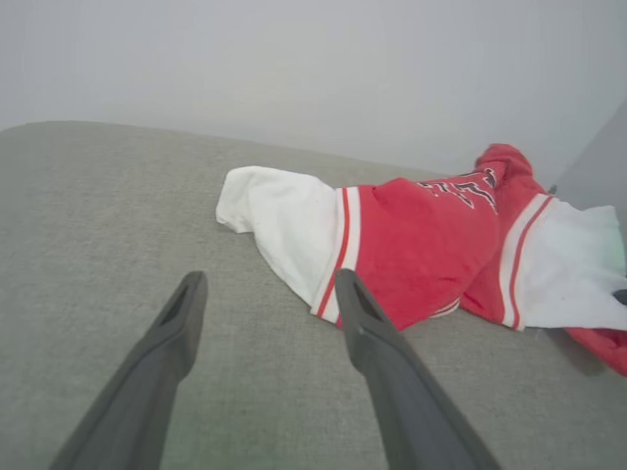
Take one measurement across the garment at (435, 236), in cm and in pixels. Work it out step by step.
Actual span ≈ 32.7 cm
Endpoints: (220, 198), (624, 270)
Span in the image = √((624 - 220)² + (270 - 198)²) = 410 px
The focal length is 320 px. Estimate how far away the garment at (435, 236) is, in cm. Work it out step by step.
Depth = focal length × actual span / span in the image = 320 × 32.7 / 410 = 25.5 cm
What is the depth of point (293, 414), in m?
0.176
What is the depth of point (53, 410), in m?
0.163
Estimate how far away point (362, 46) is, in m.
0.491
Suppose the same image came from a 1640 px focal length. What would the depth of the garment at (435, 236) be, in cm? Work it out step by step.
Depth = focal length × actual span / span in the image = 1640 × 32.7 / 410 = 130.8 cm
